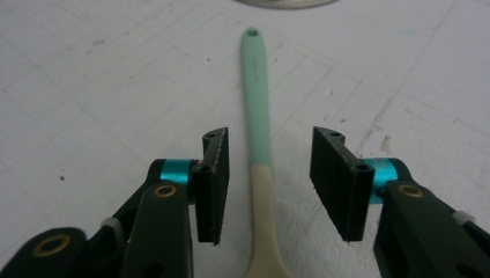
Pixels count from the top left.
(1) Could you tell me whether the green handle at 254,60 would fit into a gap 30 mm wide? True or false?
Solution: true
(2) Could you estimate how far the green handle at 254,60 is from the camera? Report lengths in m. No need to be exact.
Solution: 0.16
